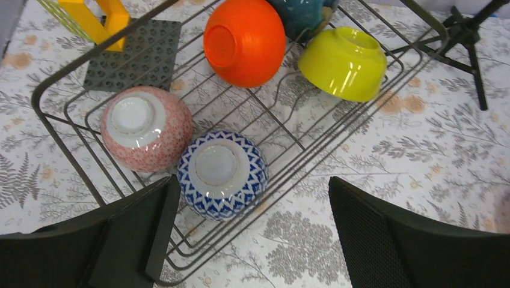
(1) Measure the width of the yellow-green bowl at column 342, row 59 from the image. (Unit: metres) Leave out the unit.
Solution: 0.097
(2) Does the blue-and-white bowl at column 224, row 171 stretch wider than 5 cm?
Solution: Yes.
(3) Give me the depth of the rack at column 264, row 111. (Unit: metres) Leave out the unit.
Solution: 0.374
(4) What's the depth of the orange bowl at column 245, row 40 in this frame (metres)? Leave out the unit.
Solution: 0.282
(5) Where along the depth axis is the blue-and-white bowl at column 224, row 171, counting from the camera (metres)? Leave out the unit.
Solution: 0.279
